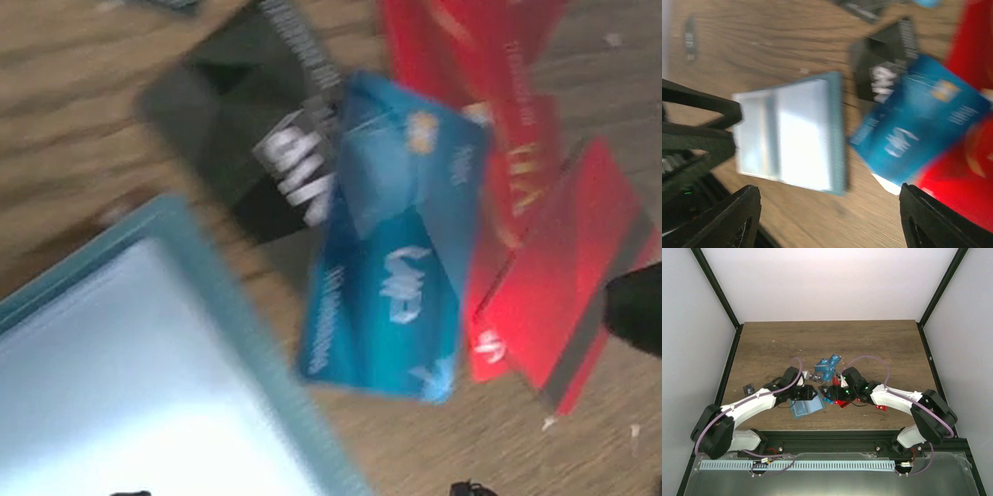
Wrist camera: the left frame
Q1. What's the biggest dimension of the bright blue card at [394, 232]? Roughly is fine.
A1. 3 inches

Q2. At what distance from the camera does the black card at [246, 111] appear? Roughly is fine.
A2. 7 inches

